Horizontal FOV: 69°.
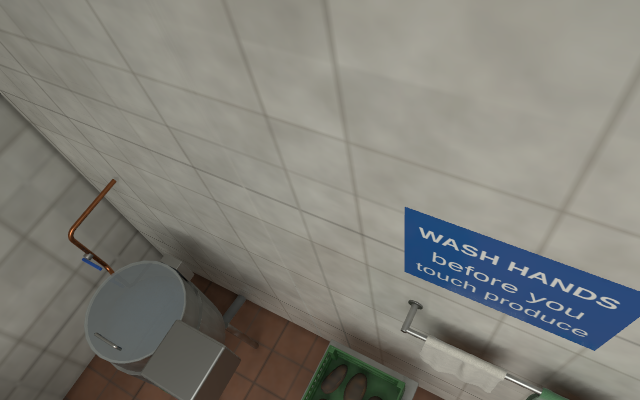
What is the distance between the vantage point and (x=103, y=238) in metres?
2.636

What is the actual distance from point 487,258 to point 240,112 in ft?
2.102

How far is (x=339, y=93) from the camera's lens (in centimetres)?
82.0

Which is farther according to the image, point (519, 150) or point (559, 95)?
point (519, 150)

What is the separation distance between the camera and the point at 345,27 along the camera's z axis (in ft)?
2.256

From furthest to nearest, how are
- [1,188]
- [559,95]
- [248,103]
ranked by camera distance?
1. [1,188]
2. [248,103]
3. [559,95]

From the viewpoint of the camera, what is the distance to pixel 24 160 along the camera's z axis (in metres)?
2.071

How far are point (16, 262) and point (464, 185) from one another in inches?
86.48

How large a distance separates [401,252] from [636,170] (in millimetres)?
658

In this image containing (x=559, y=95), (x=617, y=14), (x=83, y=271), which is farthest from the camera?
(x=83, y=271)

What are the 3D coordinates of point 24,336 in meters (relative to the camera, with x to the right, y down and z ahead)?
(-1.516, 0.700, 2.388)

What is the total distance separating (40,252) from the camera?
230.3 centimetres

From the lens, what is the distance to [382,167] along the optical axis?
0.944 meters

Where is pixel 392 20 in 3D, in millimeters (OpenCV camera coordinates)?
(99, -245, 635)

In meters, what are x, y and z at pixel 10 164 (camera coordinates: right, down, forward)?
(-1.344, -0.154, 2.021)

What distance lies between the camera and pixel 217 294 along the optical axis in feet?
9.824

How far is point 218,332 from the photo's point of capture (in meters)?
2.273

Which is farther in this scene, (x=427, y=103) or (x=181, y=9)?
(x=181, y=9)

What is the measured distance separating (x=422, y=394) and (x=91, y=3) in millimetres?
2345

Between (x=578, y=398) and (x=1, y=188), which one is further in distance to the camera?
(x=1, y=188)

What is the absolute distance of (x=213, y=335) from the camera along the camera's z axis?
2.214m

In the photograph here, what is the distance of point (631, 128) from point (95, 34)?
42.66 inches

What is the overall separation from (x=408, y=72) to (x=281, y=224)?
0.895 m
